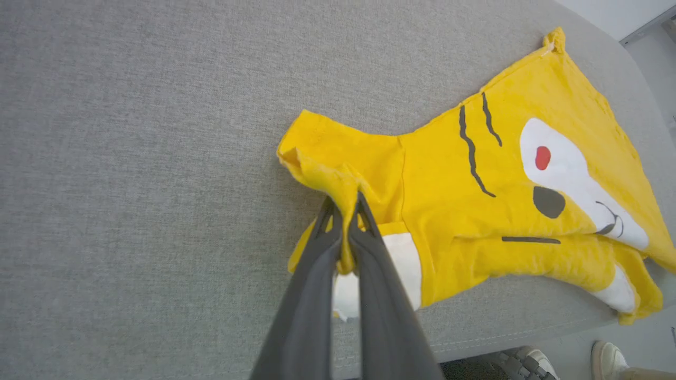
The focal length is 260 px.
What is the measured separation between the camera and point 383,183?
17.2cm

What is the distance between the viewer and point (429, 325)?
0.631 feet

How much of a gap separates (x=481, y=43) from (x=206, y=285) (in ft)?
1.040

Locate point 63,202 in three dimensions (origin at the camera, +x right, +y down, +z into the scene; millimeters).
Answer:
(-142, 11, 127)

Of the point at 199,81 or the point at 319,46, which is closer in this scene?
the point at 199,81

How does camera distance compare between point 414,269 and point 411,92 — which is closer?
point 414,269

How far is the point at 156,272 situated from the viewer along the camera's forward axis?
0.445ft

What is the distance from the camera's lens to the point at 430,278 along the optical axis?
0.158 metres

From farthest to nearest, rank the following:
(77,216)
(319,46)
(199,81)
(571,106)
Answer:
(571,106)
(319,46)
(199,81)
(77,216)

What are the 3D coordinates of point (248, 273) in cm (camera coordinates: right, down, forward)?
(-5.2, 5.5, 15.0)

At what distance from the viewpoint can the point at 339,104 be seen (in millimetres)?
184

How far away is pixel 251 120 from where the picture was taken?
0.536 ft

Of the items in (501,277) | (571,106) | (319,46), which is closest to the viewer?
(319,46)

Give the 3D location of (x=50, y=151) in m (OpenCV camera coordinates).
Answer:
(-0.152, -0.016, 0.128)

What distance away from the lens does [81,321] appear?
0.124 metres

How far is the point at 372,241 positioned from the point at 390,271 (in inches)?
0.45

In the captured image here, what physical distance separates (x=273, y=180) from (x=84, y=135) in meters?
0.105

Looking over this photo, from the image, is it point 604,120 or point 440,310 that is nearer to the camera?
point 440,310

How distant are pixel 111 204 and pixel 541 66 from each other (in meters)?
0.406

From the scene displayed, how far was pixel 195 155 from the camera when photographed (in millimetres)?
150

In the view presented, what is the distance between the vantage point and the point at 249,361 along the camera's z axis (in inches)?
5.94

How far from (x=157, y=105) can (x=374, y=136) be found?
138mm

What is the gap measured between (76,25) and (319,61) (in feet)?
0.495
